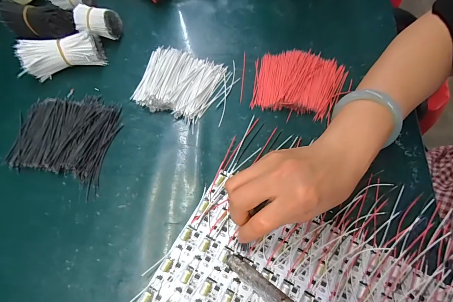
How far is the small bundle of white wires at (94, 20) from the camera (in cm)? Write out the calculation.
Edges: (72, 15), (123, 27)
Actual size ≈ 6.9 cm
Apparent size = √((123 - 72)² + (27 - 15)²) = 52 px
Focal length ≈ 270 px
Depth = focal length × actual size / apparent size = 270 × 6.9 / 52 = 35.8 cm
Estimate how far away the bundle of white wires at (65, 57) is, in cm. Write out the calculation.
Edges: (19, 62), (104, 51)
Actual size ≈ 10.7 cm
Apparent size = √((104 - 19)² + (62 - 51)²) = 86 px
Depth = focal length × actual size / apparent size = 270 × 10.7 / 86 = 33.6 cm
